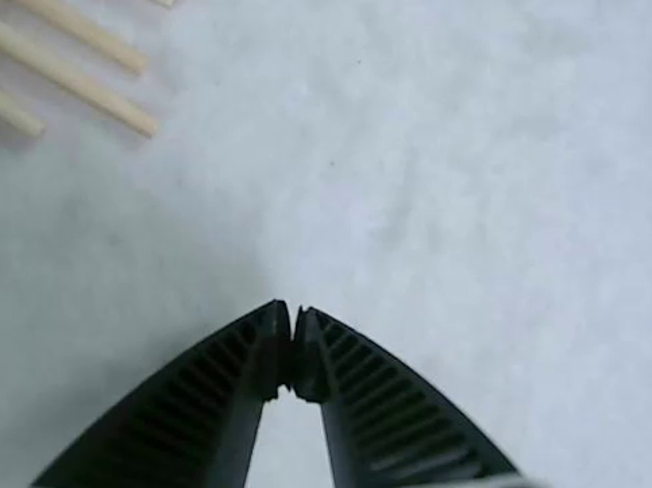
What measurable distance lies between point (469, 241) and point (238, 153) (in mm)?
61

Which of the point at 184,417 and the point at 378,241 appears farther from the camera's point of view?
the point at 378,241

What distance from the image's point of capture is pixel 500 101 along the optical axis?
155 mm

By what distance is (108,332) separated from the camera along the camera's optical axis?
0.434 ft

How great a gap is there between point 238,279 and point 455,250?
5.4cm

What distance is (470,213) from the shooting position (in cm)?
15.2

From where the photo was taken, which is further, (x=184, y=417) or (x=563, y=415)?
(x=563, y=415)

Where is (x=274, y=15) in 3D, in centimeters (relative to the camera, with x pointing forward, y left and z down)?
(14.3, 1.2, -5.4)

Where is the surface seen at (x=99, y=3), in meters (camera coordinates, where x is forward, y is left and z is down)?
(0.135, 0.050, -0.053)

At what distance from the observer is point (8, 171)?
12.9 cm

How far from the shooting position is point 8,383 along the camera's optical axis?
0.13m

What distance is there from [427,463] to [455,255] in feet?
0.24

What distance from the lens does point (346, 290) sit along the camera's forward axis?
0.472 feet

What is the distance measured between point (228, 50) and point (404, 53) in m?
0.04

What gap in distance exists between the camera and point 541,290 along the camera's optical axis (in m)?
0.15

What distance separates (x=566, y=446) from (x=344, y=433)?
89mm

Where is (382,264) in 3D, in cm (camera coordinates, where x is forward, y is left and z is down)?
(14.6, -1.4, 0.5)

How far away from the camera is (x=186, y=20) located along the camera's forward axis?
5.47 inches

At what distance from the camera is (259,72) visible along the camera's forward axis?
14.2cm

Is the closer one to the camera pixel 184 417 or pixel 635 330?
pixel 184 417

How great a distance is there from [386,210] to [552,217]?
4.5 centimetres
